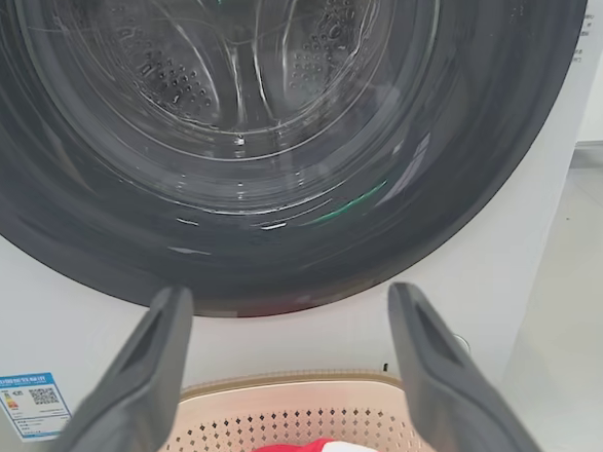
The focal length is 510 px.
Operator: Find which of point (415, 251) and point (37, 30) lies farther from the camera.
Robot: point (415, 251)
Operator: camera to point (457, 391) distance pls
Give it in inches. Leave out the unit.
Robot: 3.1
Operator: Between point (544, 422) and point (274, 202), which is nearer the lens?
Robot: point (274, 202)
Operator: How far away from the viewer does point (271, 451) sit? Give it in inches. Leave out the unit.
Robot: 17.8
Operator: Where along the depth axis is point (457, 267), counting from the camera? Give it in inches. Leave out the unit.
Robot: 19.1
